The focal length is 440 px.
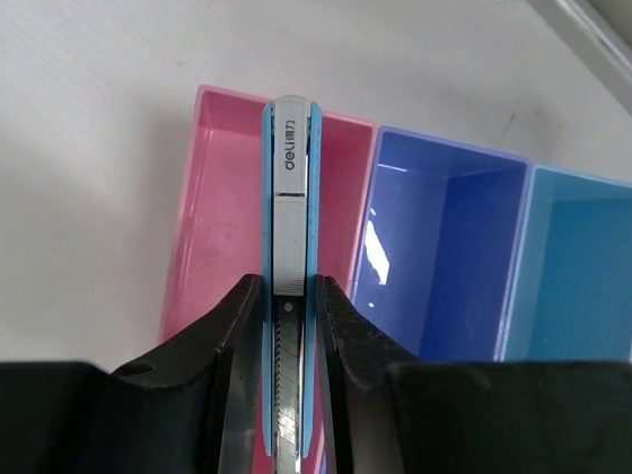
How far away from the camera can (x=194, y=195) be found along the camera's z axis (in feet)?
0.76

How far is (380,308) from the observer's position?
260 mm

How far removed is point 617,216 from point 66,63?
0.985 feet

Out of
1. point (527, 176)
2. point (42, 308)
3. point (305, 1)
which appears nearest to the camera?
point (527, 176)

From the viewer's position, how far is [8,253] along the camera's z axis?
22.2cm

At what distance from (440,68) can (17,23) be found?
0.763 feet

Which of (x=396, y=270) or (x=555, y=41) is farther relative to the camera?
(x=555, y=41)

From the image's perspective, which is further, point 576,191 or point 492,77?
point 492,77

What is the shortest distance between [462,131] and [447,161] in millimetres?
58

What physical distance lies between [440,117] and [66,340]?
246 mm

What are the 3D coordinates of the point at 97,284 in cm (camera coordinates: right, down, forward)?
(-11.6, 2.5, 23.0)

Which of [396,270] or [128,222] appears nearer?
[128,222]

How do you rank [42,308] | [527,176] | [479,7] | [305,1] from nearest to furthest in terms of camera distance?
[527,176], [42,308], [305,1], [479,7]

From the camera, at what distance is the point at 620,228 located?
0.23m

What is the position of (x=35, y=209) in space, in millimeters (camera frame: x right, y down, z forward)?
(-145, -14, 223)

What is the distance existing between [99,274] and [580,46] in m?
0.33

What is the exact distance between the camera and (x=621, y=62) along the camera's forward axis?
302 mm

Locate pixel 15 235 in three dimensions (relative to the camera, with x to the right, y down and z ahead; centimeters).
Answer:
(-15.5, -0.1, 22.2)

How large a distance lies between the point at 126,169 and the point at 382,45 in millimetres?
161

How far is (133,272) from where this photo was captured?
23.4 cm

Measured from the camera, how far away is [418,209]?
0.26 m

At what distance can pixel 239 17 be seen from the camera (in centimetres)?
24.1

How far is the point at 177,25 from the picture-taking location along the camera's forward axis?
0.770 feet
